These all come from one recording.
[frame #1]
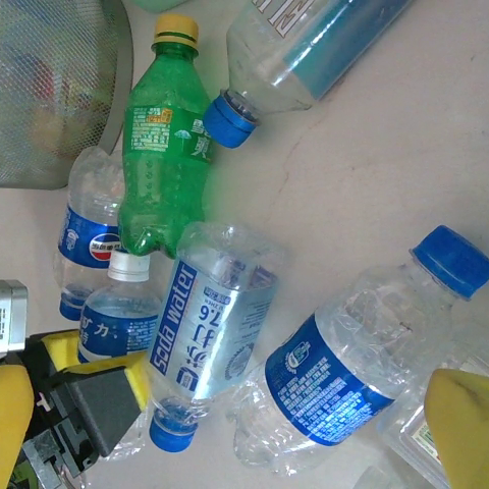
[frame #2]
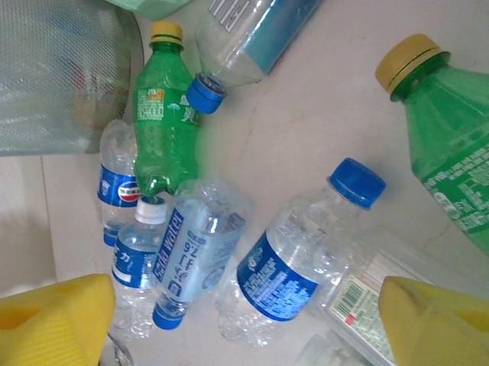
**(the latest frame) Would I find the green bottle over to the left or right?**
Left

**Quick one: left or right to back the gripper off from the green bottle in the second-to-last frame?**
Right

